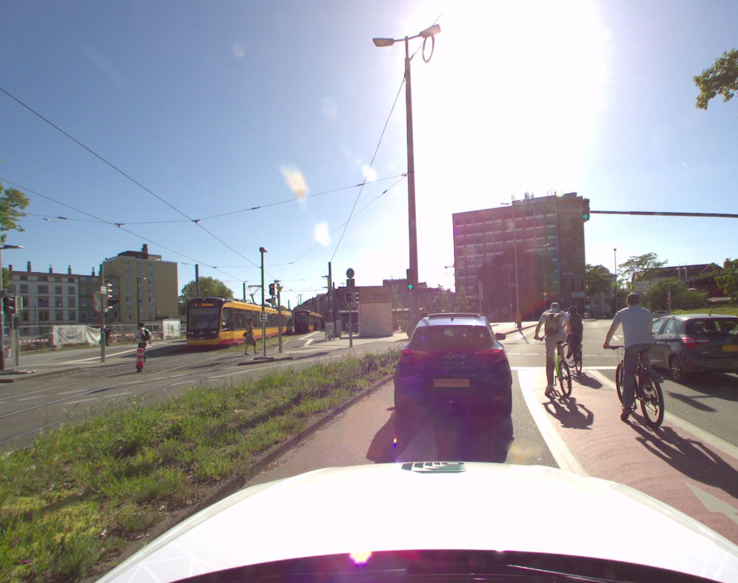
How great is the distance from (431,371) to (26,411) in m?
8.03

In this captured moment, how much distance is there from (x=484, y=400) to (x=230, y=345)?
84.8 feet

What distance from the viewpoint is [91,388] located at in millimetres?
11440

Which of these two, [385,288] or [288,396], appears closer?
[288,396]

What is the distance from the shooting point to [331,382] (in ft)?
26.8

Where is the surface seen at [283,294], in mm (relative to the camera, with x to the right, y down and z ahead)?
(-4181, 191, 20655)

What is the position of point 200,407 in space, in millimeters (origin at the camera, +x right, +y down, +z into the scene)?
(-2385, 1683, 5961)

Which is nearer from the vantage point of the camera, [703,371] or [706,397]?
[706,397]

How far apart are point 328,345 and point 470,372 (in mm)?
19850

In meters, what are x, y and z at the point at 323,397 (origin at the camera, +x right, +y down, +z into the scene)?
(-0.74, 1.82, 6.80)

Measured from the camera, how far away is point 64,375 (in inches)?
607

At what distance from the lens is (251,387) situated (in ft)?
25.8

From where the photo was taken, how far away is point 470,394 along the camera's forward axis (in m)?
5.18

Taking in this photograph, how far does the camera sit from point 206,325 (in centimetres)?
2637

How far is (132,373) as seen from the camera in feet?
48.4

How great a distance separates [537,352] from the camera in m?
14.5

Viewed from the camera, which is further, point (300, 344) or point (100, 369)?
point (300, 344)

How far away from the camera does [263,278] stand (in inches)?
682

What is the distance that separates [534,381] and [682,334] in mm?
3315

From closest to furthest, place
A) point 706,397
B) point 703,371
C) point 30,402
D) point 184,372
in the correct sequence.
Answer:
1. point 706,397
2. point 703,371
3. point 30,402
4. point 184,372

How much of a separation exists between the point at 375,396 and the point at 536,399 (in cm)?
302

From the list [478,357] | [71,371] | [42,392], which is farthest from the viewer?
[71,371]

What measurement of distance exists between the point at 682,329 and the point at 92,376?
17634 mm
